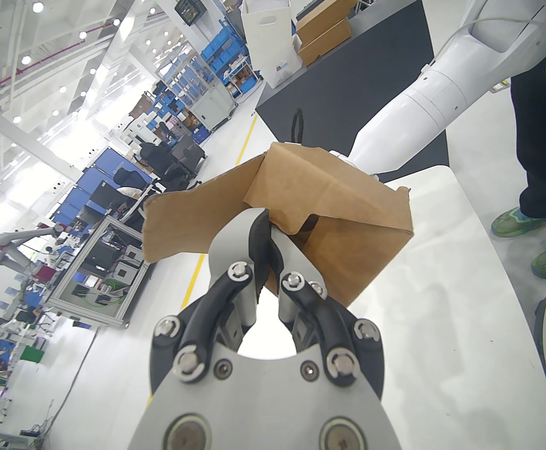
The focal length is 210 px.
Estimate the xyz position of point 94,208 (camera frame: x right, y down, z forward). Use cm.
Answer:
(-261.2, -29.8, 298.6)

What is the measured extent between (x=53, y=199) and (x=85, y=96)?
3.164 meters

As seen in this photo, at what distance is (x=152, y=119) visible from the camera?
4141mm

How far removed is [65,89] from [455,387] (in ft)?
27.253

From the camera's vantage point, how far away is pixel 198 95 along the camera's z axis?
5.014 m

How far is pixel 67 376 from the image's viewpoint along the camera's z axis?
2807 mm

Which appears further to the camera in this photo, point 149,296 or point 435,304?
point 149,296

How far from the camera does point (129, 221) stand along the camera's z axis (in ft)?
9.550

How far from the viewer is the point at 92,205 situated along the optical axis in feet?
9.675

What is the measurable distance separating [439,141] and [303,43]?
31.52 inches

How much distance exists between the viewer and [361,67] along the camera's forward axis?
2.561 ft

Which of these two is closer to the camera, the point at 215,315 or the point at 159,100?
the point at 215,315

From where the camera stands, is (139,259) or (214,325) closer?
(214,325)

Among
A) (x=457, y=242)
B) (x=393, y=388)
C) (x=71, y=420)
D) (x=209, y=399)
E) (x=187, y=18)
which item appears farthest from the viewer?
(x=187, y=18)

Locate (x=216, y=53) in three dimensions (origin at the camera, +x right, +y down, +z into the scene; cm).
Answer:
(-133.6, -462.9, 519.8)

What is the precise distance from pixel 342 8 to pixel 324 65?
0.194m

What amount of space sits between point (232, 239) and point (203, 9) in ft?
23.386

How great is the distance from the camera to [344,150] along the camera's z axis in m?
1.085

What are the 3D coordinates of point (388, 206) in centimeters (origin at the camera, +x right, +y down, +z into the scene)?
(6.8, -1.2, 11.1)

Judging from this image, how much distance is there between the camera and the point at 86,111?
18.456ft

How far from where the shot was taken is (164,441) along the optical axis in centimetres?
4.5

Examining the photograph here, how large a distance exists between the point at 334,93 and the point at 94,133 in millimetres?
7743

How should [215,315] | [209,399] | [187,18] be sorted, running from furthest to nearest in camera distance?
[187,18] > [215,315] > [209,399]
